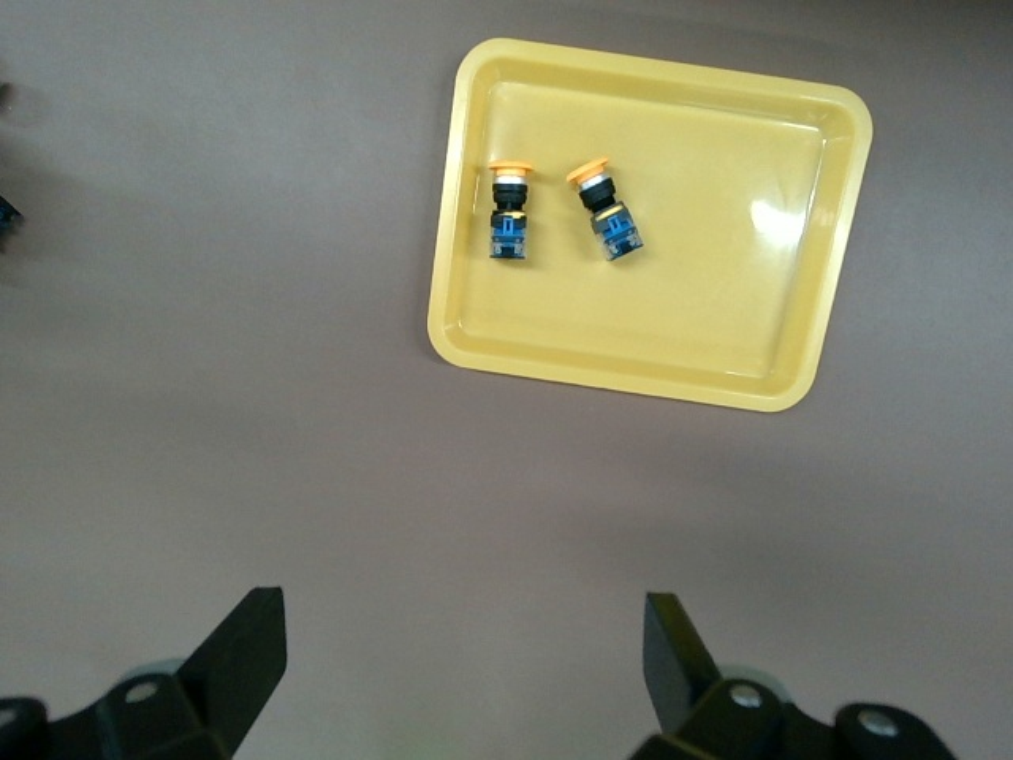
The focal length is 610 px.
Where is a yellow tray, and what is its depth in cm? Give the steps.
Position in the image: (736, 167)
Opposite edges: (442, 196), (843, 255)
Size in the image = √((843 - 442)² + (255 - 196)²) = 405 px
Actual size ≈ 33.3 cm
Depth = focal length × actual size / size in the image = 610 × 33.3 / 405 = 50.2 cm
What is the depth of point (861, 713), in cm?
9.9
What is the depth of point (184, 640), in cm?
62.1
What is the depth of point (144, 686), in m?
0.107
